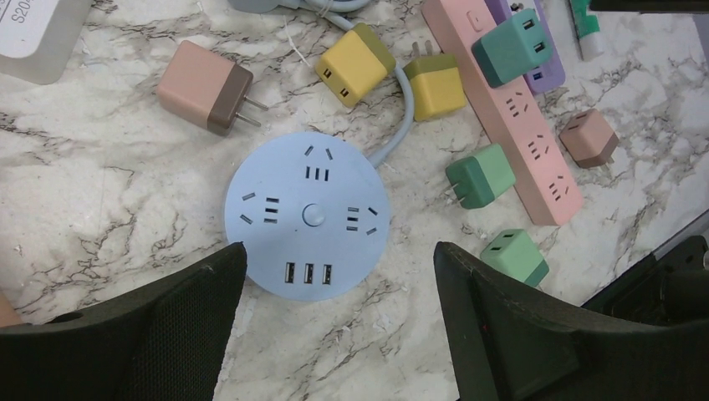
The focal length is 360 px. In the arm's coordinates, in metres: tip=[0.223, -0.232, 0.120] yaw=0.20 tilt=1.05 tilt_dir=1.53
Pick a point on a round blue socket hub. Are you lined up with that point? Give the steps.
Round blue socket hub: at (306, 208)
Spot straight below the gripper: (294, 250)
Offset right in the image ≈ 0.007 m
Offset up in the image ≈ 0.026 m
Image right, in the arm's axes = (cos(yaw), sin(yaw)) = (cos(0.20), sin(0.20)) = (0.980, 0.199)
Image up, in the arm's axes = (-sin(yaw), cos(yaw)) = (-0.199, 0.980)
Move = offset right * image right + offset up * image up = 0.007 * (0.980, 0.199) + 0.026 * (-0.199, 0.980) = (0.002, 0.027) m
New position = tip + move = (0.223, -0.232) + (0.002, 0.027) = (0.225, -0.205) m
Distance to move = sqrt(0.002^2 + 0.027^2) = 0.027 m
Lined up (within 0.02 m)? 0.027 >= 0.02, so no
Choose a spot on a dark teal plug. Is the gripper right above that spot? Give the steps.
Dark teal plug: at (512, 49)
Spot straight below the gripper: (294, 250)
Offset right in the image ≈ 0.150 m
Offset up in the image ≈ 0.145 m
Image right, in the arm's axes = (cos(yaw), sin(yaw)) = (cos(0.20), sin(0.20)) = (0.980, 0.199)
Image up, in the arm's axes = (-sin(yaw), cos(yaw)) = (-0.199, 0.980)
Move = offset right * image right + offset up * image up = 0.150 * (0.980, 0.199) + 0.145 * (-0.199, 0.980) = (0.118, 0.172) m
New position = tip + move = (0.223, -0.232) + (0.118, 0.172) = (0.341, -0.060) m
Distance to move = sqrt(0.118^2 + 0.172^2) = 0.209 m
Lined up (within 0.02 m)? 0.209 >= 0.02, so no
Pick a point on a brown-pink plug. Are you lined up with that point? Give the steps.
Brown-pink plug: at (589, 138)
Spot straight below the gripper: (294, 250)
Offset right in the image ≈ 0.286 m
Offset up in the image ≈ 0.106 m
Image right, in the arm's axes = (cos(yaw), sin(yaw)) = (cos(0.20), sin(0.20)) = (0.980, 0.199)
Image up, in the arm's axes = (-sin(yaw), cos(yaw)) = (-0.199, 0.980)
Move = offset right * image right + offset up * image up = 0.286 * (0.980, 0.199) + 0.106 * (-0.199, 0.980) = (0.259, 0.161) m
New position = tip + move = (0.223, -0.232) + (0.259, 0.161) = (0.482, -0.071) m
Distance to move = sqrt(0.259^2 + 0.161^2) = 0.305 m
Lined up (within 0.02 m)? 0.305 >= 0.02, so no
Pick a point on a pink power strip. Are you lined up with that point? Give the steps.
Pink power strip: at (459, 18)
Spot straight below the gripper: (294, 250)
Offset right in the image ≈ 0.131 m
Offset up in the image ≈ 0.186 m
Image right, in the arm's axes = (cos(yaw), sin(yaw)) = (cos(0.20), sin(0.20)) = (0.980, 0.199)
Image up, in the arm's axes = (-sin(yaw), cos(yaw)) = (-0.199, 0.980)
Move = offset right * image right + offset up * image up = 0.131 * (0.980, 0.199) + 0.186 * (-0.199, 0.980) = (0.091, 0.208) m
New position = tip + move = (0.223, -0.232) + (0.091, 0.208) = (0.314, -0.024) m
Distance to move = sqrt(0.091^2 + 0.208^2) = 0.227 m
Lined up (within 0.02 m)? 0.227 >= 0.02, so no
